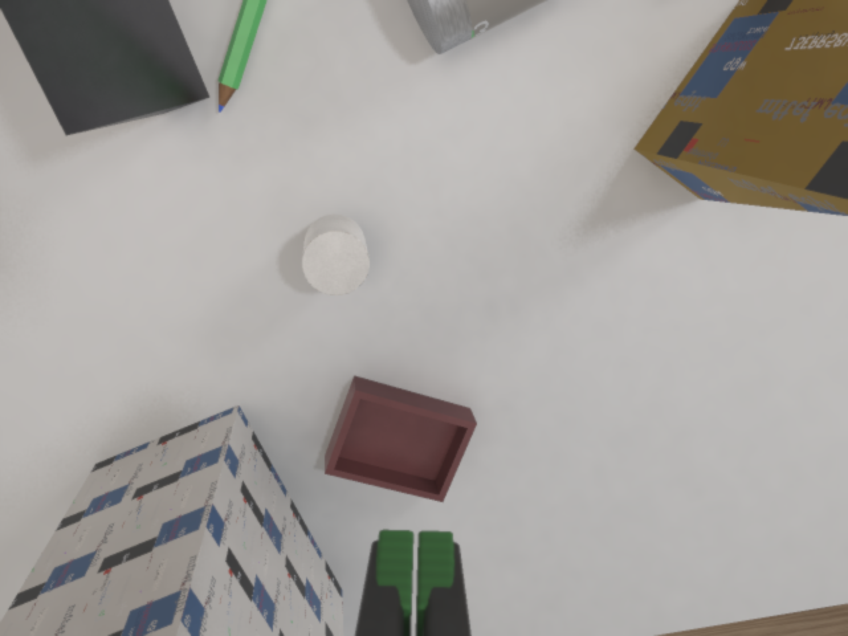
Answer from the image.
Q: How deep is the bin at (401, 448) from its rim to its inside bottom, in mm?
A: 15 millimetres
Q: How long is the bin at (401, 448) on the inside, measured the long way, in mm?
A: 65 millimetres
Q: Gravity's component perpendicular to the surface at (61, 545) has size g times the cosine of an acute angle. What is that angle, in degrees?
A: 90 degrees
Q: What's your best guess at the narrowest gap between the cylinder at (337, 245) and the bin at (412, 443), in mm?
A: 62 millimetres
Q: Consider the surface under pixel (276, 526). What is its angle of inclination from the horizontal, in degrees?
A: 90 degrees
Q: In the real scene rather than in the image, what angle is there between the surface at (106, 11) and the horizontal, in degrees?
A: 79 degrees
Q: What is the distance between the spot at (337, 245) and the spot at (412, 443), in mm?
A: 142 millimetres
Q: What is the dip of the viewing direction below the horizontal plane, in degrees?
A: 69 degrees
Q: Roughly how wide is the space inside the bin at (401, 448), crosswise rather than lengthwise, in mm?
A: 47 millimetres
